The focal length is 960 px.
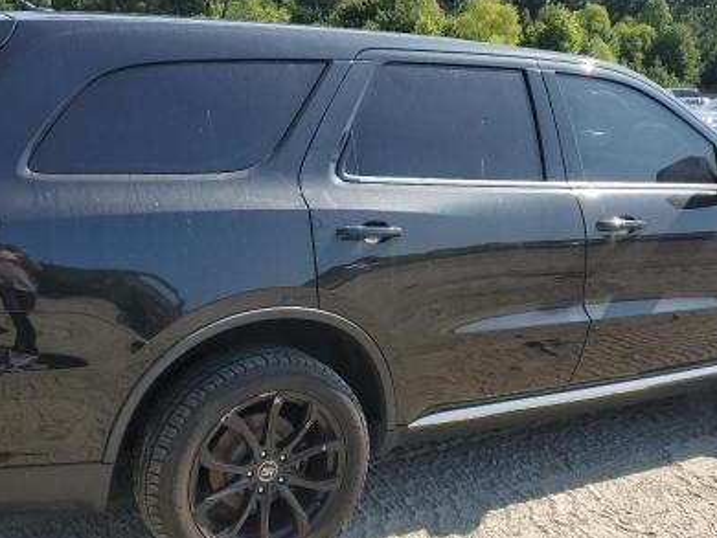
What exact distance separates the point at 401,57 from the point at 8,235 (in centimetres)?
156

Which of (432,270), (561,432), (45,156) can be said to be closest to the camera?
(45,156)

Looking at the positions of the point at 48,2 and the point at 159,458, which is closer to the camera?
the point at 159,458

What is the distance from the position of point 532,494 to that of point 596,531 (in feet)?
1.19

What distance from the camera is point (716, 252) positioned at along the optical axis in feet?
13.8

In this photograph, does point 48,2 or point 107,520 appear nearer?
point 107,520

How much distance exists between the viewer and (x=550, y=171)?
3765mm

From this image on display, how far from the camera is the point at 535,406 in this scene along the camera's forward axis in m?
3.80

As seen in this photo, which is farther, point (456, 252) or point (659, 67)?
point (659, 67)

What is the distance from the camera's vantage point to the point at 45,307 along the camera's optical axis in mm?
2711

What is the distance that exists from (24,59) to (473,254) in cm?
163

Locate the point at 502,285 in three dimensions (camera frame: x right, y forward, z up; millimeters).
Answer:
(534, 3563, -61)

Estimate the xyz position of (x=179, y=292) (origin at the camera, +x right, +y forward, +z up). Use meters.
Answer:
(-0.54, 2.87, -0.07)

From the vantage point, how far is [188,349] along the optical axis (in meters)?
2.93

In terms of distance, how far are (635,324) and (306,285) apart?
1.60 metres

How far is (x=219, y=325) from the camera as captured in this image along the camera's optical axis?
116 inches

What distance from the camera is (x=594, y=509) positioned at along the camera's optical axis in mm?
3822

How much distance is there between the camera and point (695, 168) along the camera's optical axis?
4.25 metres

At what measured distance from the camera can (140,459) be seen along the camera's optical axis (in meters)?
2.98

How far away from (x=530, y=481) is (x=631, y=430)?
2.91 feet

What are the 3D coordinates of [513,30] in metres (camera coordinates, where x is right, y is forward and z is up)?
(11.77, 73.40, 18.12)

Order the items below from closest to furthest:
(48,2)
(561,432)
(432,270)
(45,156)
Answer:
(45,156) → (432,270) → (561,432) → (48,2)

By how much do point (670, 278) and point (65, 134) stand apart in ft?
8.28
